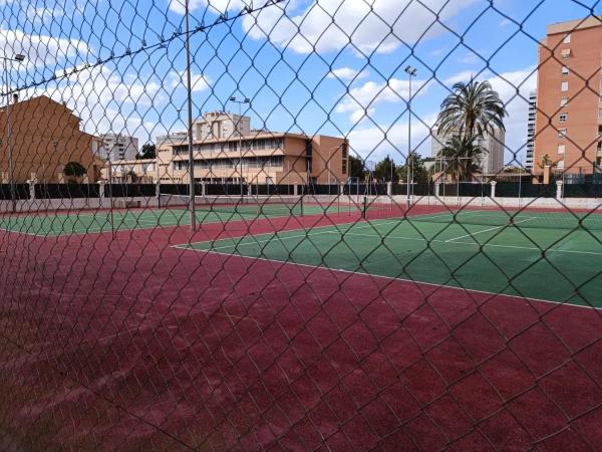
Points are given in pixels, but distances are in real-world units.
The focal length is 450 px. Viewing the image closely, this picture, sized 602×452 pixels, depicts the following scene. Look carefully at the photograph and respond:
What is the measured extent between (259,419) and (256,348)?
140 centimetres

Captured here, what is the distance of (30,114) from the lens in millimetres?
3719

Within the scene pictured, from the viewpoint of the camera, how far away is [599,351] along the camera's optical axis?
4.36m

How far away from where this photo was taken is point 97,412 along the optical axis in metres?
3.14

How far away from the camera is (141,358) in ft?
13.7

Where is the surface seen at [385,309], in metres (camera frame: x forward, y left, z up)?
(5.78, -1.08, -1.07)

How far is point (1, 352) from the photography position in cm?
419

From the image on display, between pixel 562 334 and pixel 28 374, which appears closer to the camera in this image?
pixel 28 374

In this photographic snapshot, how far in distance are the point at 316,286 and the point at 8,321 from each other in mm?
4190

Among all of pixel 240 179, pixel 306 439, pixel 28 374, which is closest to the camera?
pixel 240 179

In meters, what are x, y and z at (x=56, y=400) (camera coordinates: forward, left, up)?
(3.30, 1.78, -1.27)

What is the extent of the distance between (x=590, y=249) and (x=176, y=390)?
37.1ft

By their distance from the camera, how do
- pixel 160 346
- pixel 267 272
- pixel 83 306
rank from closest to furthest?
1. pixel 160 346
2. pixel 83 306
3. pixel 267 272

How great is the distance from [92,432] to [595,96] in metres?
3.19

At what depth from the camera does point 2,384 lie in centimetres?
361

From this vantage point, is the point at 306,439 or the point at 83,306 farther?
the point at 83,306

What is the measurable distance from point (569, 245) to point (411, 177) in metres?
12.0

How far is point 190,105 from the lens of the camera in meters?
2.52

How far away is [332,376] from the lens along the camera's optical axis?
3.87m

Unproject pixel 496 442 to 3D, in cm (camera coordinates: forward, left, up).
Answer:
(293, -126, -140)

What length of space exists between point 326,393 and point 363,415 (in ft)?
1.34

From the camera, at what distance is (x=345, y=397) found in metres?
3.50
